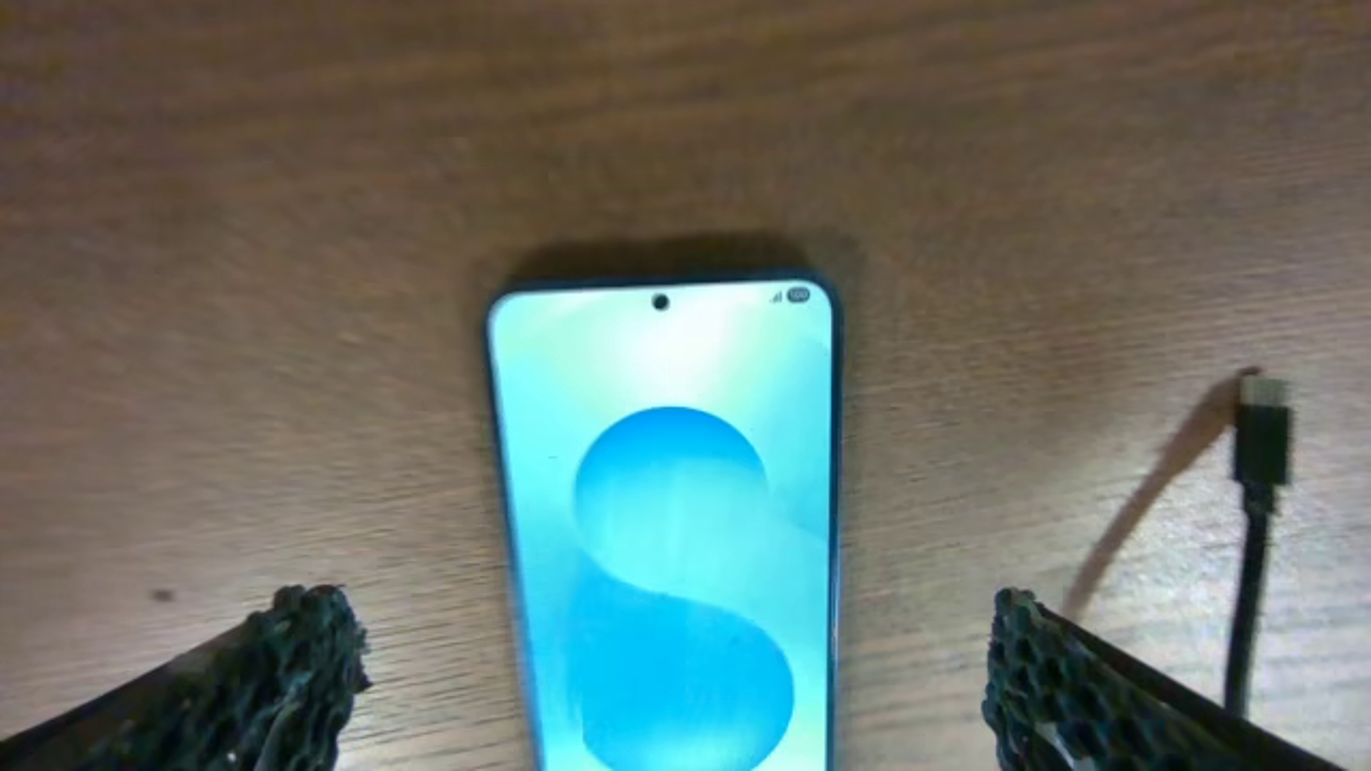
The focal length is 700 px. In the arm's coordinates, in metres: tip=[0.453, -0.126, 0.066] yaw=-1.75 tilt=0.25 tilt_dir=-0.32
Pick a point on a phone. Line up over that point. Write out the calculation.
Phone: pixel (665, 382)
Going straight down, the gripper lands at: (673, 476)
Error right in the image: about -0.002 m
Error up in the image: about 0.022 m
Image right, in the arm's axes = (cos(yaw), sin(yaw)) = (cos(-1.75), sin(-1.75)) = (-0.178, -0.984)
Image up, in the arm's axes = (-sin(yaw), cos(yaw)) = (0.984, -0.178)
Move = error right * image right + error up * image up = -0.002 * (-0.178, -0.984) + 0.022 * (0.984, -0.178) = (0.022, -0.002) m
New position = tip + move = (0.453, -0.126) + (0.022, -0.002) = (0.475, -0.128) m
Length of the move = sqrt(0.022^2 + (-0.002)^2) = 0.022 m
Lined up before the move (within 0.02 m)? 0.022 >= 0.02, so no
